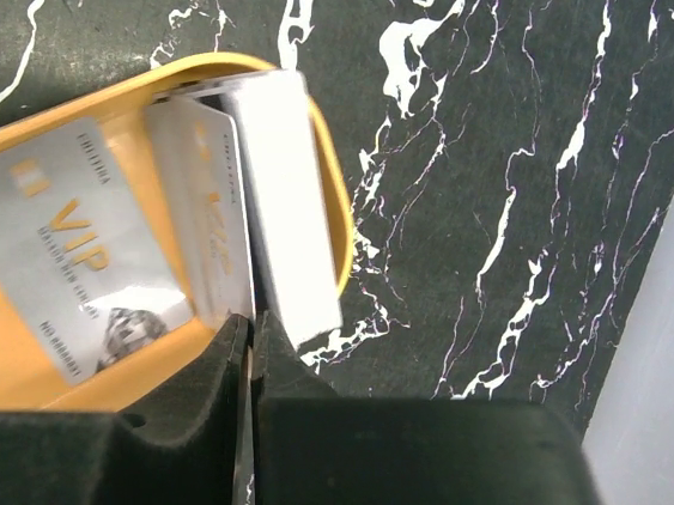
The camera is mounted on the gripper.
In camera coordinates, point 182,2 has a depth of 17.8 centimeters.
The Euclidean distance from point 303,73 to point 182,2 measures 5.3 centimeters.
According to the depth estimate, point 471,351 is 30.2 centimeters from the camera.
